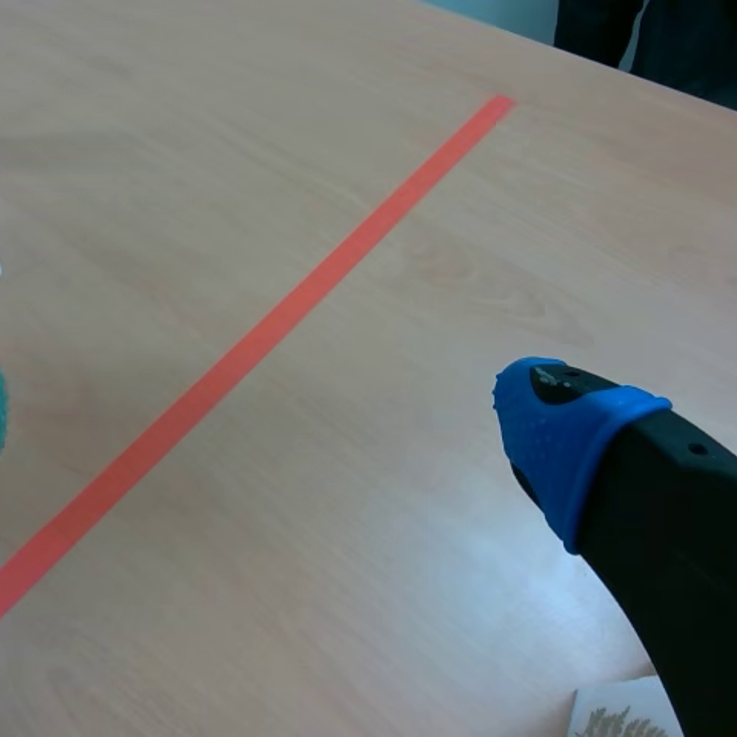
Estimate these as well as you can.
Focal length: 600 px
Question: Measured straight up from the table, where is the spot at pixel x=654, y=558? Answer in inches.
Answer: 9.3

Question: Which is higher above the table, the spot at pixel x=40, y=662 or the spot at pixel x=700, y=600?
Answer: spot at pixel x=700, y=600

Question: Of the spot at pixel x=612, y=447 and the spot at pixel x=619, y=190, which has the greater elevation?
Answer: spot at pixel x=612, y=447

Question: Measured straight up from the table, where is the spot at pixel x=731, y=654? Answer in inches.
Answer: 9.6

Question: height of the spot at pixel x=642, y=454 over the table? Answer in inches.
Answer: 9.6

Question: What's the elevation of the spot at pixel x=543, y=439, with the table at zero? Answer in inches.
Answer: 8.9

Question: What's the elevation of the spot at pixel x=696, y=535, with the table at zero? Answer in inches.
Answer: 9.7

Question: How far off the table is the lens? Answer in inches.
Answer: 12.5

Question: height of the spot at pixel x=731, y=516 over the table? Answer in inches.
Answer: 9.9

